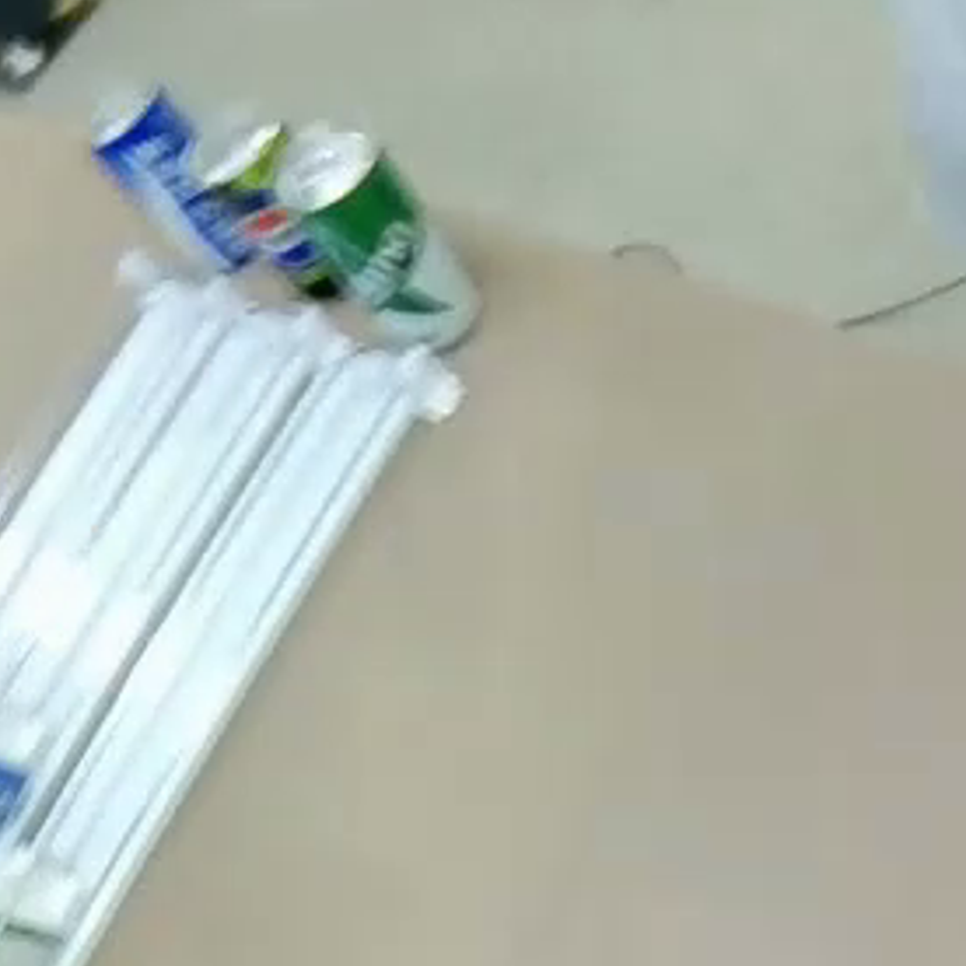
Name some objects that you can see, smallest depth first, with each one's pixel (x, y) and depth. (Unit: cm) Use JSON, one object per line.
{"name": "green soda can", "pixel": [344, 190], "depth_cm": 53.5}
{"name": "blue soda can", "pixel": [145, 141], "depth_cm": 63.9}

